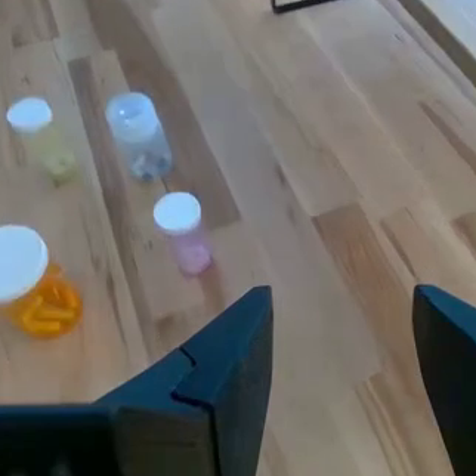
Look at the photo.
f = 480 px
distance, fingertips to the orange bottle located at (17, 284): 0.21 metres
